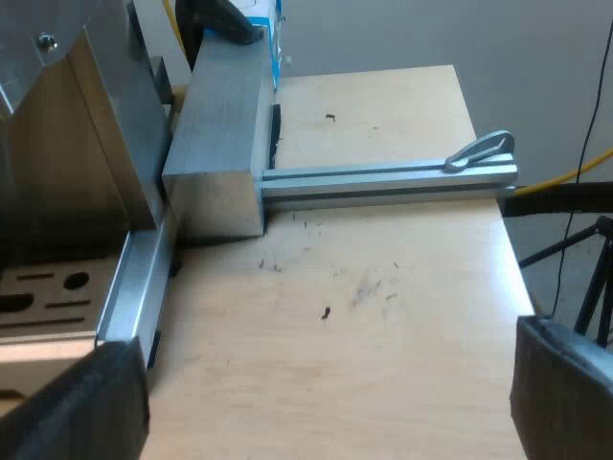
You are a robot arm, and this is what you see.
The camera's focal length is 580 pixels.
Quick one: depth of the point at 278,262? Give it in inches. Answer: 20.8 inches
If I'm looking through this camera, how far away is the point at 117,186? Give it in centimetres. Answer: 46.7 centimetres
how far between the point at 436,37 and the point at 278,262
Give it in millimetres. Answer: 901 millimetres
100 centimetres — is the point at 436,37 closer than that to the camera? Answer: no
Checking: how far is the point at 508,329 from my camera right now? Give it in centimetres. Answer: 45.2 centimetres
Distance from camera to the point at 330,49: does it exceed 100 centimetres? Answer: yes
